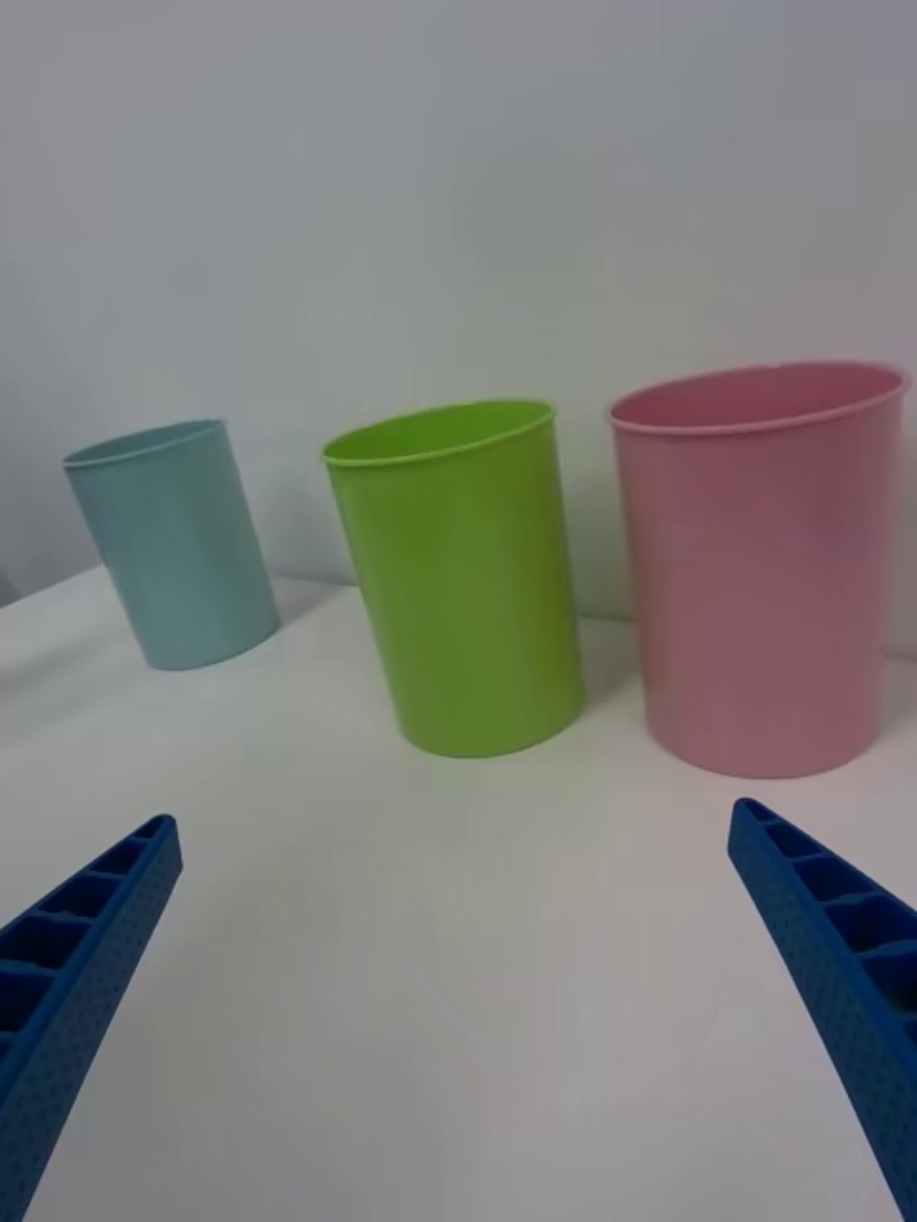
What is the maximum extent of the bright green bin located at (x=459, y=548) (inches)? Physically, the bright green bin located at (x=459, y=548) is about 9.9 inches in length.
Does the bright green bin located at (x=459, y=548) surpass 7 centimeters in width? yes
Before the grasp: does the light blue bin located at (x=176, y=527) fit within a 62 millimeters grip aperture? no
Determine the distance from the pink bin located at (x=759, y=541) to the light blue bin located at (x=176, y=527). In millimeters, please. The pink bin located at (x=759, y=541) and the light blue bin located at (x=176, y=527) sit about 489 millimeters from each other.
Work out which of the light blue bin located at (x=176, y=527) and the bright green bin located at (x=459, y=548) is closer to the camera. Out of the light blue bin located at (x=176, y=527) and the bright green bin located at (x=459, y=548), closest to the camera is the bright green bin.
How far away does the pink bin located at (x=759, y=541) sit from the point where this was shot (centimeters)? The camera is separated from the pink bin located at (x=759, y=541) by 36.6 centimeters.
